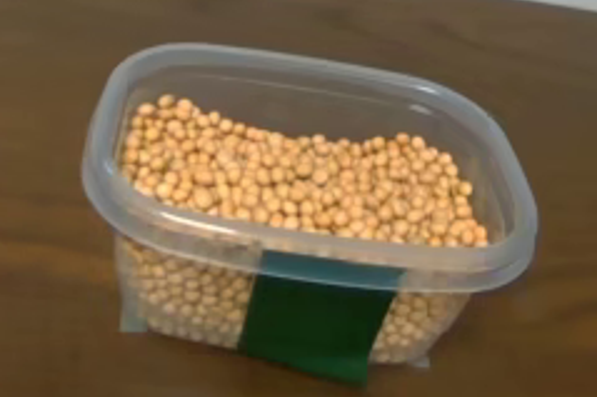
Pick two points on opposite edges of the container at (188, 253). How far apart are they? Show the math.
Physical span ~ 15.3 cm
Opposite edges: (83, 180), (535, 233)
Span in the image = sqrt((535 - 83)**2 + (233 - 180)**2) = 455 px
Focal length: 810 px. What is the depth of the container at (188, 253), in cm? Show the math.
Distance from the camera = focal length * physical span / span in the image = 810 * 15.3 / 455 = 27.2 cm
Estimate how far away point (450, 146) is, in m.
0.330
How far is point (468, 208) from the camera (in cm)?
30.3
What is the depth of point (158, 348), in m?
0.298
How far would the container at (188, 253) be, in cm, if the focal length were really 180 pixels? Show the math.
Distance from the camera = focal length * physical span / span in the image = 180 * 15.3 / 455 = 6.1 cm
